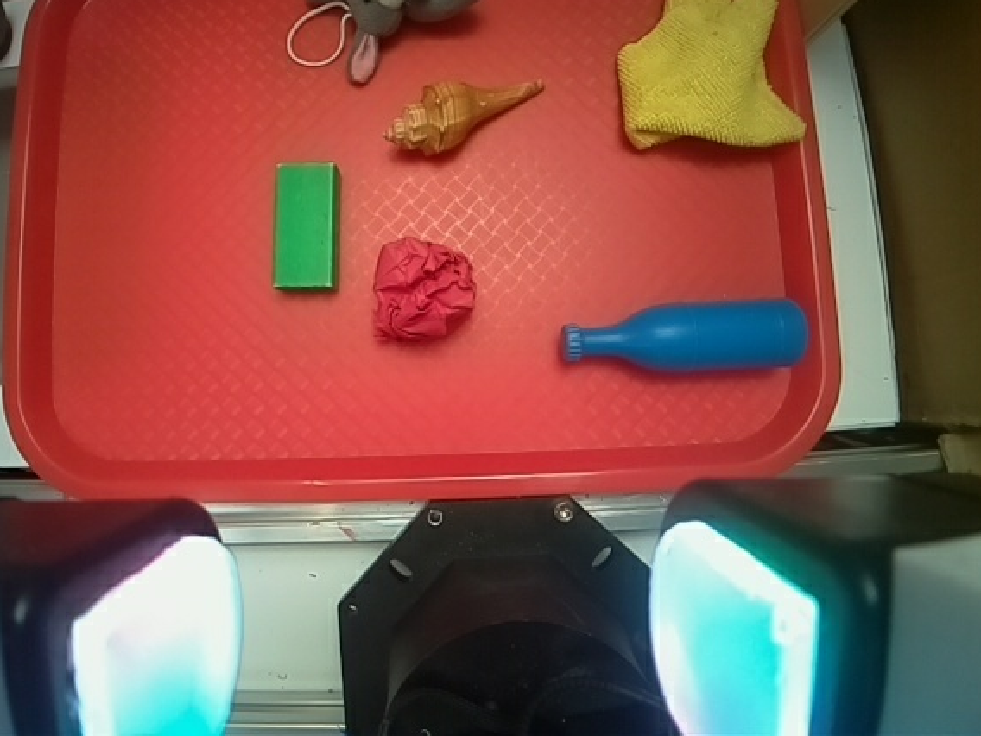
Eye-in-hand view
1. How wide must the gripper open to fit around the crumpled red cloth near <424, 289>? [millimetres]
49 mm
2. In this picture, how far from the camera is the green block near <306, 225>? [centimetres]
28.4 cm
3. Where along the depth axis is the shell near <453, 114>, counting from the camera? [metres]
0.282 m
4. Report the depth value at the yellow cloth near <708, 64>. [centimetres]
27.4 cm
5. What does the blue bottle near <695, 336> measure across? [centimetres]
3.3 cm
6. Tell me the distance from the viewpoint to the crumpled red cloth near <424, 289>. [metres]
0.273 m
